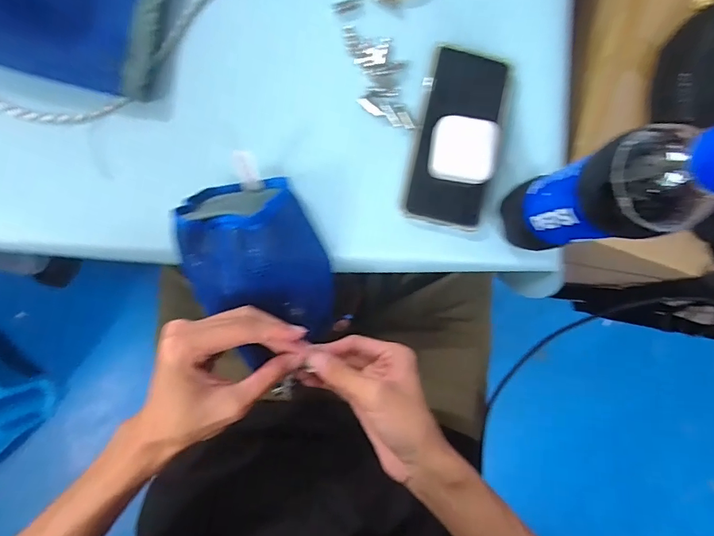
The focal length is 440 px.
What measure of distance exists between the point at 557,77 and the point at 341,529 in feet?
1.55

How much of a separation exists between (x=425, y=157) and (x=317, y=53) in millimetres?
138

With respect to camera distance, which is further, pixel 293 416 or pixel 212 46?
pixel 293 416

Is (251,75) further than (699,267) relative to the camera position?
No

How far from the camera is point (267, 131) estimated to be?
41.1 centimetres

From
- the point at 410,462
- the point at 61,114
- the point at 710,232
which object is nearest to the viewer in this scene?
the point at 410,462

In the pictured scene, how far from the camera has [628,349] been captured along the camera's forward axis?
1277 mm

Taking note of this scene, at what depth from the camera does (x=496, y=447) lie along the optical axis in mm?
1584

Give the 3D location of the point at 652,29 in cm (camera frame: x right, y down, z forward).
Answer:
(32.6, -26.2, 46.2)

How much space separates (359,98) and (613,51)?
297 mm

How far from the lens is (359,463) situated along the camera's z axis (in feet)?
1.38

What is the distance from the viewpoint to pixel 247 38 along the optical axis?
1.321ft

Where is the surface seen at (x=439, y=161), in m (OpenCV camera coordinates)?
(0.075, -0.096, 0.390)

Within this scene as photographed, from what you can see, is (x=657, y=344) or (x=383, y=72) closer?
(x=383, y=72)

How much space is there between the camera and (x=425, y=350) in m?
0.52

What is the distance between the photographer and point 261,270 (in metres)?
0.36

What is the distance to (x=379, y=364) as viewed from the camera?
39.4 centimetres

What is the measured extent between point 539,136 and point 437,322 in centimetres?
23.5

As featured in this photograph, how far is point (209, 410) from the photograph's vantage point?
0.34 m

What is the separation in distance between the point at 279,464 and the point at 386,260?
227 mm

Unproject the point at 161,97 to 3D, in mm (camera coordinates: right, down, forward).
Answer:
(-172, -151, 397)

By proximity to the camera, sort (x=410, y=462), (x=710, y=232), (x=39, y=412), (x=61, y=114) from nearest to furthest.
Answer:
1. (x=410, y=462)
2. (x=61, y=114)
3. (x=710, y=232)
4. (x=39, y=412)

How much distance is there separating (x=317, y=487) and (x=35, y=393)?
98.6 centimetres
